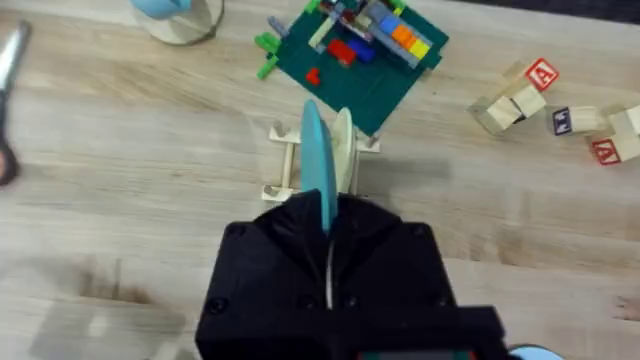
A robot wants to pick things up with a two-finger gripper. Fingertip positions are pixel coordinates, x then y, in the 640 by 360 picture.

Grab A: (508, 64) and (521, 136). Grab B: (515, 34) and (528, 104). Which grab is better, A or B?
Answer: A

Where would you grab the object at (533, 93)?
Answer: [[498, 85], [534, 122]]

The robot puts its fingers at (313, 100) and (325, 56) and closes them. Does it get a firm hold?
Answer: No

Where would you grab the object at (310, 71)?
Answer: [[297, 74], [329, 79]]

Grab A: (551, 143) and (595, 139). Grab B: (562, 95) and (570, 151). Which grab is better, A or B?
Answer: B

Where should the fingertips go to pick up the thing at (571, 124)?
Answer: [[567, 99], [571, 150]]

